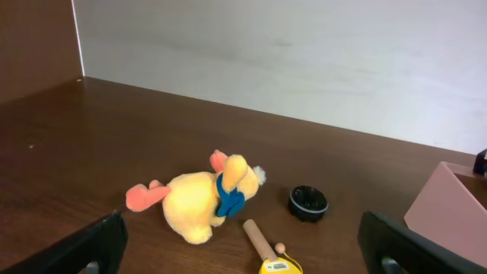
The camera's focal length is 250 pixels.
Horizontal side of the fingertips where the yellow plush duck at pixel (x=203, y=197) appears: left
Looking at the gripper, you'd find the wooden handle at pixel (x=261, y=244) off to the right in this shot.
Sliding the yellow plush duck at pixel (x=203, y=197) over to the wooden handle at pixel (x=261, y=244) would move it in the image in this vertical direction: down.
